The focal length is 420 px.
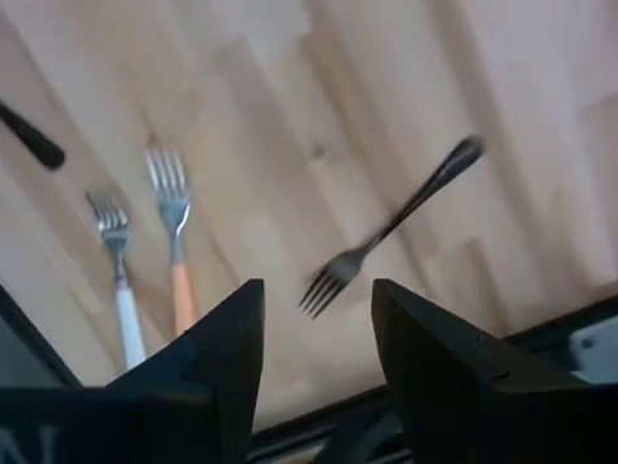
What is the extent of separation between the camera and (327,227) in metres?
0.319

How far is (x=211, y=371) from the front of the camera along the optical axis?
61mm

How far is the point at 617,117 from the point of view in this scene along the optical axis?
0.947ft

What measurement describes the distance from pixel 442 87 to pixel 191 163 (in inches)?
7.15

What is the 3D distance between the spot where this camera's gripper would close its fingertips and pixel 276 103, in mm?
211

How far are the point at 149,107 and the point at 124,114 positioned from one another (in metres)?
0.020

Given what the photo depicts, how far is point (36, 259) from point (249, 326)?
0.329 m

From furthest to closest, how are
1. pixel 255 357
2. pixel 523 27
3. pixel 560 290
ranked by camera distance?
pixel 560 290
pixel 523 27
pixel 255 357

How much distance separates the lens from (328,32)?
0.900 feet

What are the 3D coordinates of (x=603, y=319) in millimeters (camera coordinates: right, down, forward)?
(222, 66, 326)

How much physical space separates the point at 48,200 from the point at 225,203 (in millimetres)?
139

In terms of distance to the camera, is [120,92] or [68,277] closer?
[120,92]

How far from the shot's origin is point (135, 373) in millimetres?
62

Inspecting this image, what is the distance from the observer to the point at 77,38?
27.6 cm

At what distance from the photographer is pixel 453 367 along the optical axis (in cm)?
7.0

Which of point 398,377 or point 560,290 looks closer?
point 398,377

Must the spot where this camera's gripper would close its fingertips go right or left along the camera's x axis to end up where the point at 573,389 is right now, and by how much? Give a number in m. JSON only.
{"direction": "right", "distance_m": 0.024}

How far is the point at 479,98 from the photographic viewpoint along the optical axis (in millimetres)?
286

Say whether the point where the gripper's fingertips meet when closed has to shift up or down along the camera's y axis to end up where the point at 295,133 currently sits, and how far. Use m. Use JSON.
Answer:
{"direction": "up", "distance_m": 0.088}

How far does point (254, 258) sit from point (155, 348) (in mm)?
124

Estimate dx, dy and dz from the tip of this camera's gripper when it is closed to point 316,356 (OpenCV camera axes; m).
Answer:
(0.000, 0.086, 0.247)

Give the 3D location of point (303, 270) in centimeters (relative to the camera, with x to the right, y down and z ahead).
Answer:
(-0.5, 3.0, 33.1)

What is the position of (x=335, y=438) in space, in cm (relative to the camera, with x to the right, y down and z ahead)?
(2.1, 16.9, 34.3)

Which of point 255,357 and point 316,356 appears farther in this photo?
point 316,356

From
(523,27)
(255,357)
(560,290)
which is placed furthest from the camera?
(560,290)

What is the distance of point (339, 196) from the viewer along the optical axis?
0.311m

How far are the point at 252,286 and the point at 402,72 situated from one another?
0.751 feet
